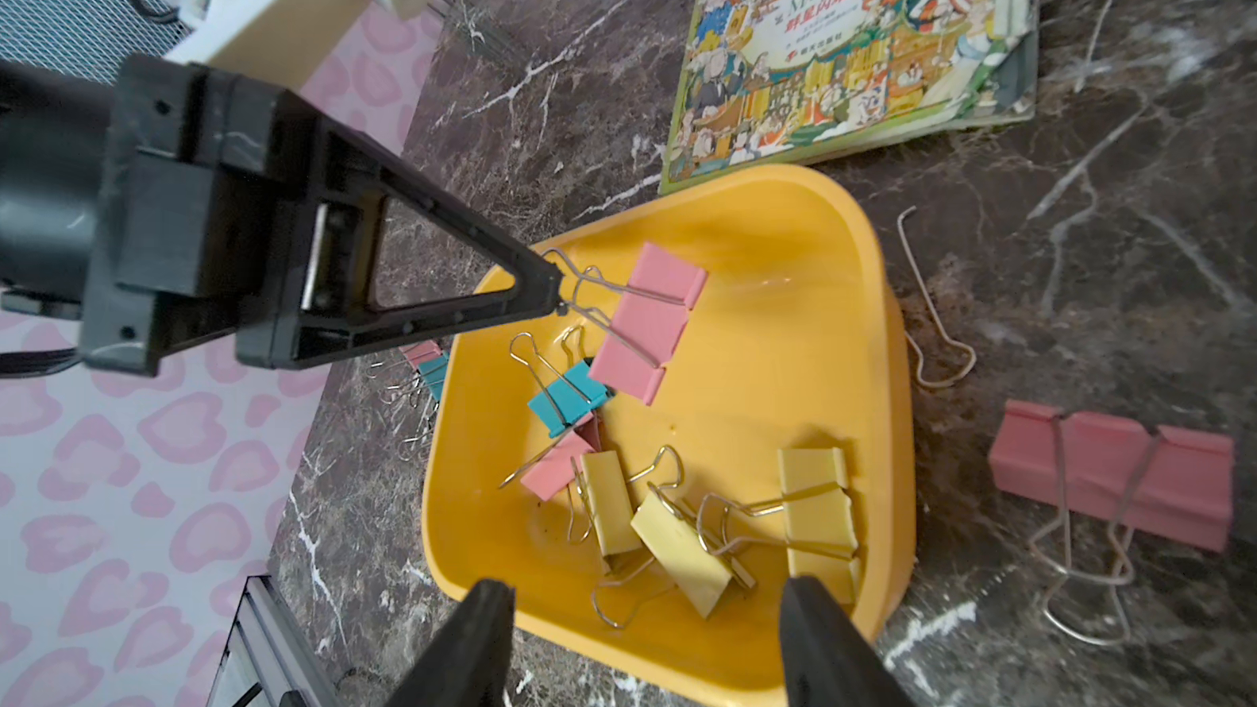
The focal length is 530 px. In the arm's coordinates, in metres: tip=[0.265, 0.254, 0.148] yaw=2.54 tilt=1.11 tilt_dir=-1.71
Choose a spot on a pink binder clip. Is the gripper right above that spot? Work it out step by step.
Pink binder clip: pixel (661, 292)
Where the gripper would land: (904, 607)
Gap right in the image ≈ -0.033 m
Gap up in the image ≈ 0.091 m
Image right, in the arm's axes = (cos(yaw), sin(yaw)) = (cos(2.54), sin(2.54)) = (-0.824, 0.566)
Image up, in the arm's axes = (-sin(yaw), cos(yaw)) = (-0.566, -0.824)
Move = gap right * image right + gap up * image up = -0.033 * (-0.824, 0.566) + 0.091 * (-0.566, -0.824) = (-0.024, -0.094) m
New position = tip + move = (0.265, 0.254) + (-0.024, -0.094) = (0.241, 0.160) m
Distance to move = sqrt((-0.024)^2 + (-0.094)^2) = 0.097 m
Lined up (within 0.02 m)? 0.097 >= 0.02, so no
